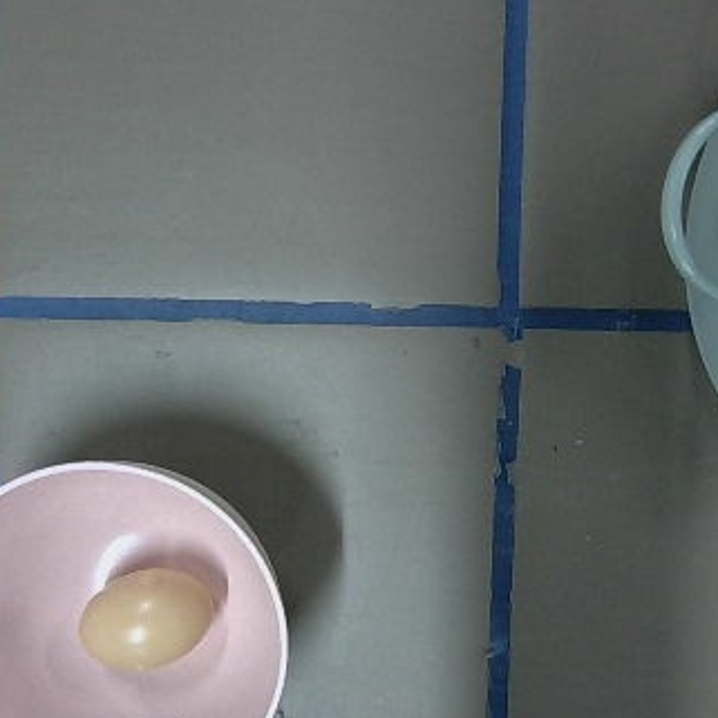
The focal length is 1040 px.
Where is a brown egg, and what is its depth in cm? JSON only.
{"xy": [150, 622], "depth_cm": 44.6}
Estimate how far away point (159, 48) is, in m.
0.452
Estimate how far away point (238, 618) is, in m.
0.461
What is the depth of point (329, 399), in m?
0.473
